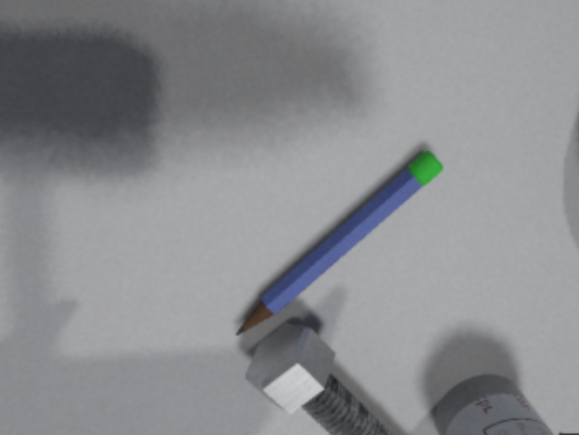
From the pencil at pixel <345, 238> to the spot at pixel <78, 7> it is 12.4 cm.
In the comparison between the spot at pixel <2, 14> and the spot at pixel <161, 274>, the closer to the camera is the spot at pixel <2, 14>.
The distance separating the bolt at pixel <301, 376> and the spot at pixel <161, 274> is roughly 7.0 cm.
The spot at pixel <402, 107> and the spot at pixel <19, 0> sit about 13.7 cm from each other.
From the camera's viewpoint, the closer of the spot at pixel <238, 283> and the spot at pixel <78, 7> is the spot at pixel <78, 7>.
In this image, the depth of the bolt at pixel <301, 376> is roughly 21.0 cm.
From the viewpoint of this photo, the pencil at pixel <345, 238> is 21.5 cm away.
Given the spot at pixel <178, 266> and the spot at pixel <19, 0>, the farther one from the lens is the spot at pixel <178, 266>.
